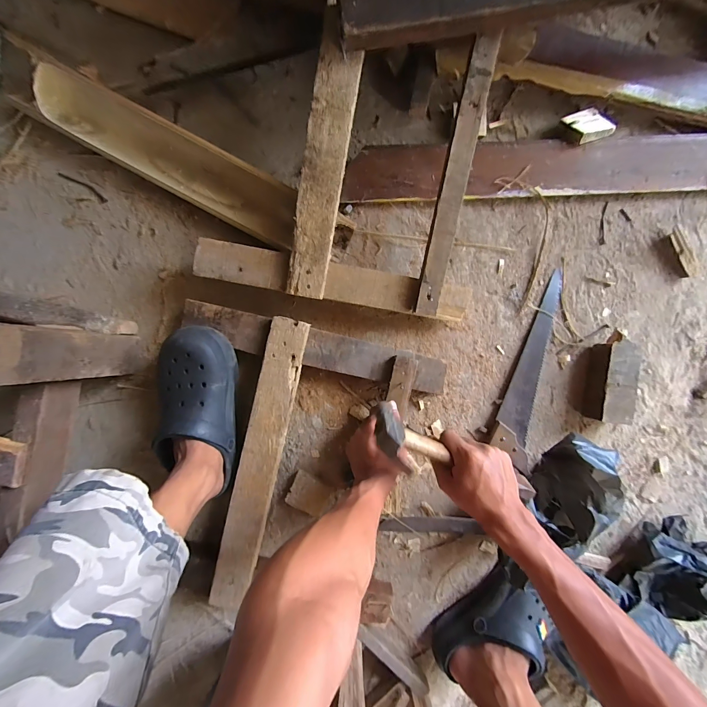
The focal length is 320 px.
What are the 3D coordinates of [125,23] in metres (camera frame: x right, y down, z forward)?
(-0.392, -0.566, 0.542)

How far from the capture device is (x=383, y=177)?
53.2cm

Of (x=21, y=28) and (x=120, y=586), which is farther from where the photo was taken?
(x=21, y=28)

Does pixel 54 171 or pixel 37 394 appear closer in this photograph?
pixel 37 394

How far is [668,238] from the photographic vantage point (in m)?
0.541

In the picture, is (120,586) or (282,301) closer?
(120,586)

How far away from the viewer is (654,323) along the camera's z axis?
562 millimetres

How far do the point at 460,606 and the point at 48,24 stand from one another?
4.043ft

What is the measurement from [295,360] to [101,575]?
0.314 metres

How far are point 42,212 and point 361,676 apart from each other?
0.895 m

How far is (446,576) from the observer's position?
56.3cm

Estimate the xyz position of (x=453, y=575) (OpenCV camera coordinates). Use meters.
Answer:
(0.178, 0.396, 0.564)

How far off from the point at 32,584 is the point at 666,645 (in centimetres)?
84.6

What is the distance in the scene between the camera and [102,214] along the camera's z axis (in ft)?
1.776

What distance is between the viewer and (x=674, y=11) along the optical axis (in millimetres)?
543

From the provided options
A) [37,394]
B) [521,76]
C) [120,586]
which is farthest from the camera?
[521,76]

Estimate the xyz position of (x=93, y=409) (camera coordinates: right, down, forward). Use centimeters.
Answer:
(-44.5, 9.5, 53.9)

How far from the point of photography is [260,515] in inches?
19.33

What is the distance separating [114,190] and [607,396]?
90.3 cm

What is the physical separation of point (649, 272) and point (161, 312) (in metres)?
0.856

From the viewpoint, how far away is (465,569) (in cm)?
56.3

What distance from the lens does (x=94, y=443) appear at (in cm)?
53.7

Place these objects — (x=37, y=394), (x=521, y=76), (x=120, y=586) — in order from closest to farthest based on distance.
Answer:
(x=120, y=586), (x=37, y=394), (x=521, y=76)
